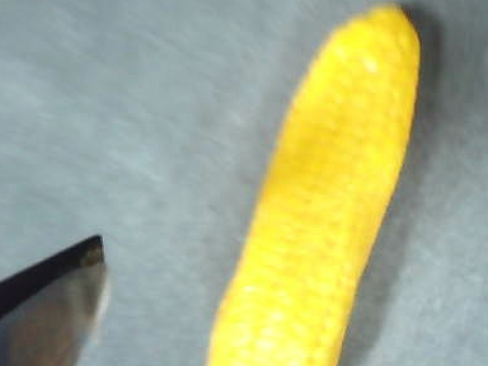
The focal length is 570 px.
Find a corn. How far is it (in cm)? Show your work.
Location: (282, 315)
Endpoints: (259, 198), (375, 235)
Size in pixels = √((375 - 259)² + (235 - 198)²) = 122 px
Real size ≈ 3.8 cm
Depth = focal length · real size / size in pixels = 570 · 3.8 / 122 = 17.8 cm
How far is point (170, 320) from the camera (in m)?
0.21
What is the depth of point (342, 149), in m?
0.17
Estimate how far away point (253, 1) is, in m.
0.20
